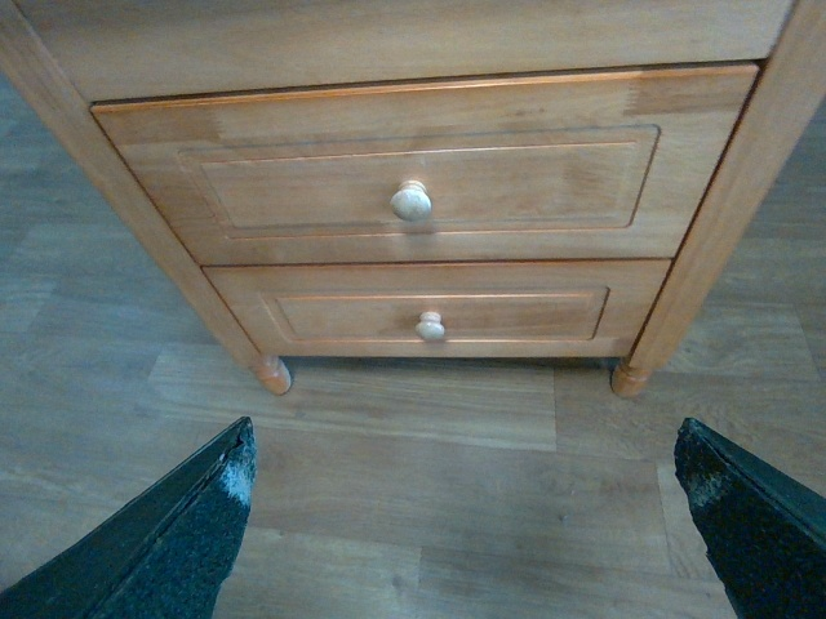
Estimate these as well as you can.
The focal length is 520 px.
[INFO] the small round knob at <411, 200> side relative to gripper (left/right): left
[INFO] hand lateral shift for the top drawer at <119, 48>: left by 6.6 in
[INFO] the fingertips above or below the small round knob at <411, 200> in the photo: below
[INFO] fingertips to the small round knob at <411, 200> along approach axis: 9.3 in
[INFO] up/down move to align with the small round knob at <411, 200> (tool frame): down by 1.1 in
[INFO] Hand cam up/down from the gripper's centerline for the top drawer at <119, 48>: up
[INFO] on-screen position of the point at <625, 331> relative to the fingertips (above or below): above
